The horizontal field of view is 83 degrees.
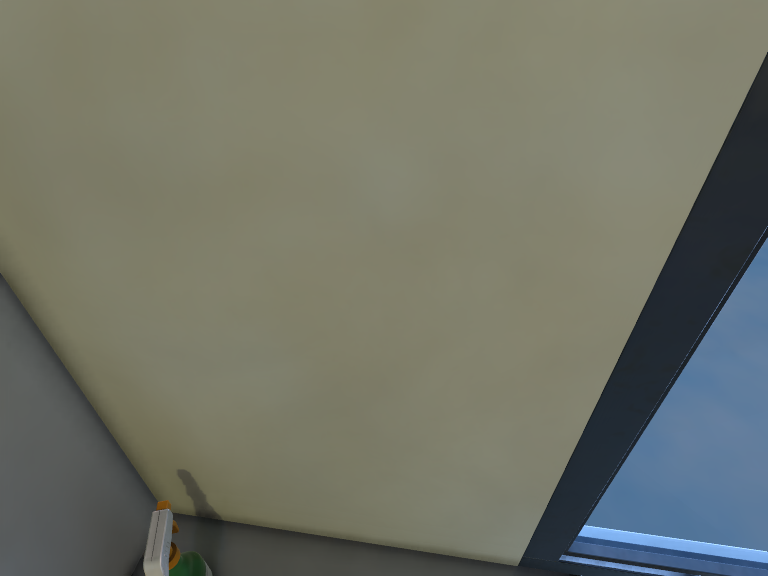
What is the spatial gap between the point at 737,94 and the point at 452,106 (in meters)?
0.182

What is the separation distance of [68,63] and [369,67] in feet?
0.766

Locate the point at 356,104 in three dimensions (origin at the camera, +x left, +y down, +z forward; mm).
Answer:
(20, -135, 320)

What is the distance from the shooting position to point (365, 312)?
0.448 m

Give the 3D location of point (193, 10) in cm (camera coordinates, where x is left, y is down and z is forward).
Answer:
(13.0, -19.0, 29.7)

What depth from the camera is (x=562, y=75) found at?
28.9 cm

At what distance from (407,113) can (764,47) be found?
0.222 m

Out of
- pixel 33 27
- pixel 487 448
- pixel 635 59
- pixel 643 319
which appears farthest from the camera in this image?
pixel 487 448

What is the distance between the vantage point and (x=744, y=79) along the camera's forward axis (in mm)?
276

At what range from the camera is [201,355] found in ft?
1.742

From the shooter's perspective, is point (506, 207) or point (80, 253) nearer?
point (506, 207)

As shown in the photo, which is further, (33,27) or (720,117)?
(33,27)

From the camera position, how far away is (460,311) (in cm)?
42.8

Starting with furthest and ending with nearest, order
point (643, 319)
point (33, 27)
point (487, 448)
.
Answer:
point (487, 448) > point (643, 319) > point (33, 27)

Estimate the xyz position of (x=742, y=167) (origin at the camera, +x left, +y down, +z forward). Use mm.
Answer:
(-254, -86, 309)

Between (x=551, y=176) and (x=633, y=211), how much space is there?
0.072m

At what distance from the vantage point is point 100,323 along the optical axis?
521 millimetres

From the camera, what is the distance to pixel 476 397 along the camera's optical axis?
50.5 centimetres

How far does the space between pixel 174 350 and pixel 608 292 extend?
1.592 ft

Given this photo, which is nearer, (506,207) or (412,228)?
(506,207)

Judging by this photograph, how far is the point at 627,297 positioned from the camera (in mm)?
390

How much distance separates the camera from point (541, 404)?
49.7 centimetres

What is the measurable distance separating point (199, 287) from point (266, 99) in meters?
0.221
